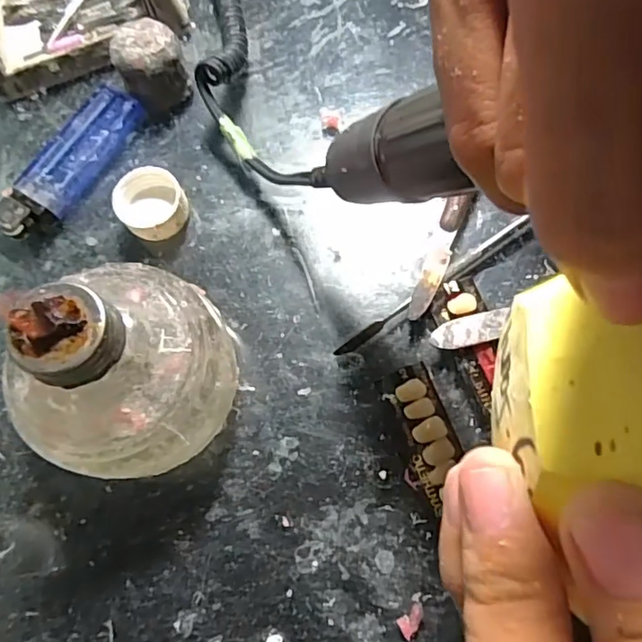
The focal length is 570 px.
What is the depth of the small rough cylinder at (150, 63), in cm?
26.1
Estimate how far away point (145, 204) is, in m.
0.242
